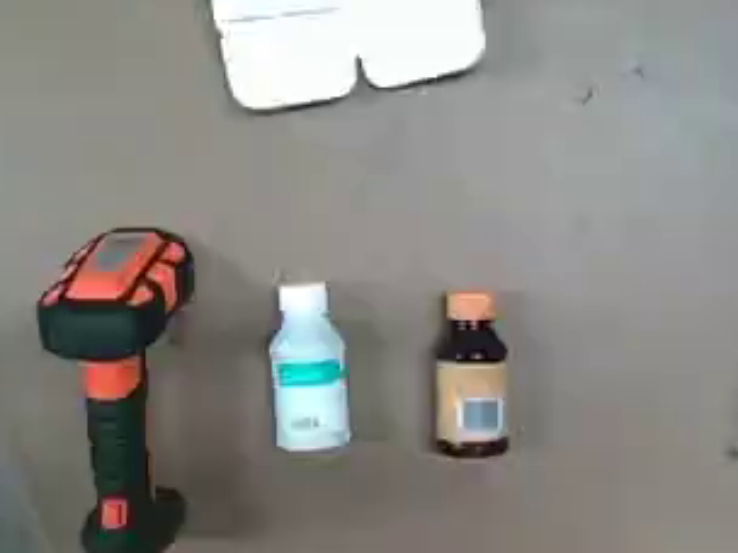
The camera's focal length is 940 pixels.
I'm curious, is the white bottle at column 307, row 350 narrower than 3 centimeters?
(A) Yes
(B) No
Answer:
B
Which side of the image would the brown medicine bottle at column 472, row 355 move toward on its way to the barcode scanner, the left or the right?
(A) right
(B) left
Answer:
B
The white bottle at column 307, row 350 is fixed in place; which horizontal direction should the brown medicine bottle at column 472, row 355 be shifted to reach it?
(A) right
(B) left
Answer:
B
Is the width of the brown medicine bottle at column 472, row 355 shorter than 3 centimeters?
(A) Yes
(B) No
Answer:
B
